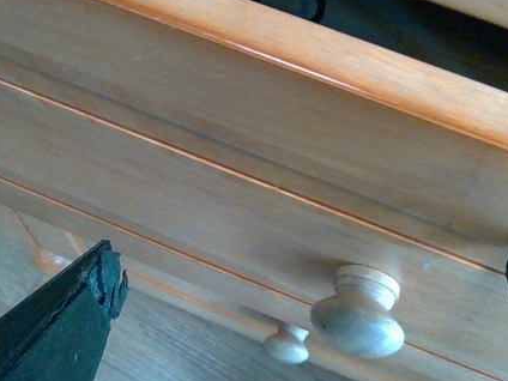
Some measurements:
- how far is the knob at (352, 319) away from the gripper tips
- 2.7 centimeters
